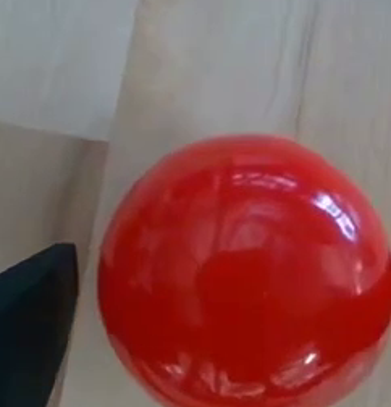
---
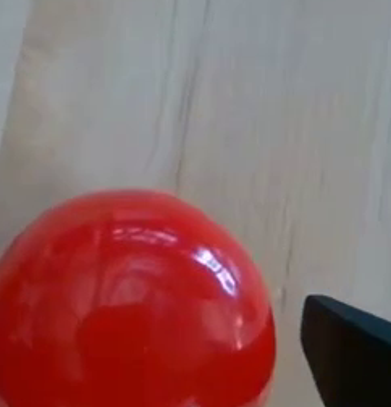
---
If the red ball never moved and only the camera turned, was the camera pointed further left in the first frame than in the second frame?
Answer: Yes
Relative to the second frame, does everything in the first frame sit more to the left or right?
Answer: Right
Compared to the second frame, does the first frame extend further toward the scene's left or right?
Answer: Left
